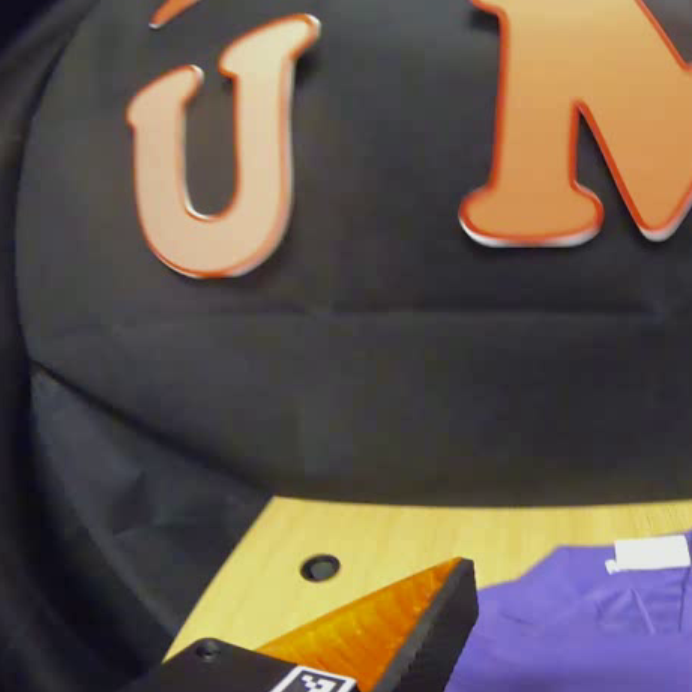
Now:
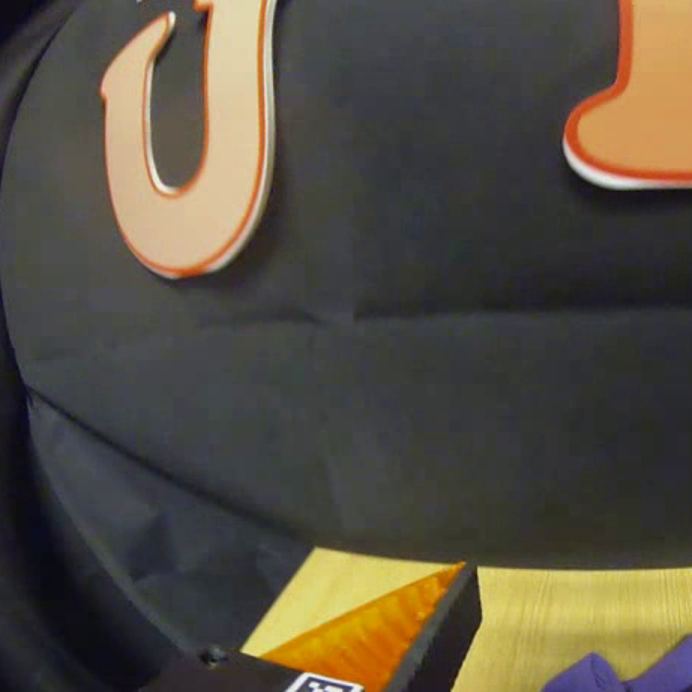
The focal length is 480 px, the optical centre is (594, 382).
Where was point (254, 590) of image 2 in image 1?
[217, 539]
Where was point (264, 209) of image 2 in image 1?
[279, 244]
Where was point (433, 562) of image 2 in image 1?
[372, 506]
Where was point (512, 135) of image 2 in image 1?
[439, 203]
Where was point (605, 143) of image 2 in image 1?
[483, 219]
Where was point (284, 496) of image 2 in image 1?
[262, 447]
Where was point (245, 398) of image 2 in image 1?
[243, 370]
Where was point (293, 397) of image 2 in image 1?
[281, 368]
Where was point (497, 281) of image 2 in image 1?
[421, 296]
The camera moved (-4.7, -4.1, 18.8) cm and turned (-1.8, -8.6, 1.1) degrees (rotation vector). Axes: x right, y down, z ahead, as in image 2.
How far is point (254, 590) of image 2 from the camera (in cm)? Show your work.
Same point in image 1: (217, 539)
Lens distortion: too large to triangulate
Depth ~ 51.2 cm
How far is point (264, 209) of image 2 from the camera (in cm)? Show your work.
Same point in image 1: (279, 244)
Lens distortion: too large to triangulate
Depth ~ 24.2 cm
